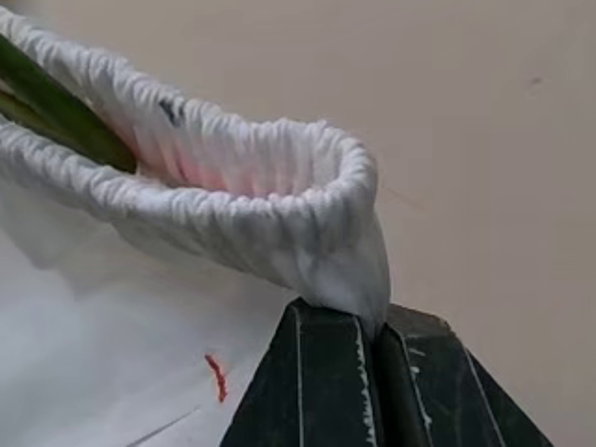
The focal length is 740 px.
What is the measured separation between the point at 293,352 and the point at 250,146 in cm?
2.5

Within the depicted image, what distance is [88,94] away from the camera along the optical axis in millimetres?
89

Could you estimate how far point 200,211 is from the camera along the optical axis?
0.257ft

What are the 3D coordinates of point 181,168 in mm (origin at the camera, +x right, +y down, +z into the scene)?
(-14, -7, 89)

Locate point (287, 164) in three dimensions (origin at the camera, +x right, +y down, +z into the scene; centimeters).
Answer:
(-0.1, -0.6, 8.2)

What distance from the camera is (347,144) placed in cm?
7.8

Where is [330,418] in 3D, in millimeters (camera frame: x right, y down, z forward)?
(3, 17, 64)

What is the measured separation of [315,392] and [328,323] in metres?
0.011

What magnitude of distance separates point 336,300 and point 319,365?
0.010 m

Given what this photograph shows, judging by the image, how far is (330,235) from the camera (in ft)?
0.246

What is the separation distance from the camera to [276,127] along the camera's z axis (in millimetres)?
82

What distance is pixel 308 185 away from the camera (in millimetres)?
82

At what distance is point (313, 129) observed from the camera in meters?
0.080

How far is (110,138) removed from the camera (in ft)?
0.295

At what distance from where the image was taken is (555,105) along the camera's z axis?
22.9cm
